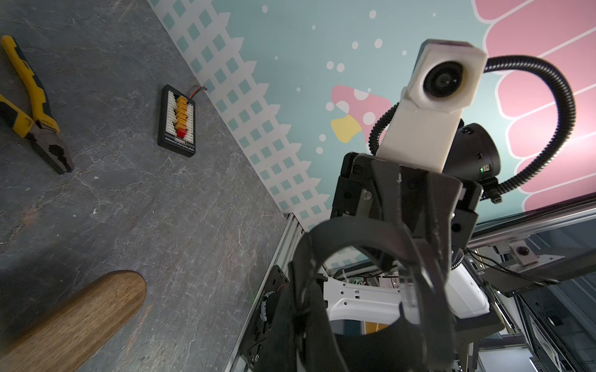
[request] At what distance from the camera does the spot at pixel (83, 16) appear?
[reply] 0.367m
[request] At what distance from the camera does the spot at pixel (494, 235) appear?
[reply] 0.581m
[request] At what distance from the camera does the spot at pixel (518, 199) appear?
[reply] 0.554m
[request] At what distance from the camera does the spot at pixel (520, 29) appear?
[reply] 0.427m
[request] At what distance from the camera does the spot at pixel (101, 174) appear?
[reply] 0.303m
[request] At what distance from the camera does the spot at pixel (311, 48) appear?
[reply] 0.526m
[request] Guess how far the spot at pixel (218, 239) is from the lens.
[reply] 0.434m
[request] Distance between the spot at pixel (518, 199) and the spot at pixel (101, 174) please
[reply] 0.908m
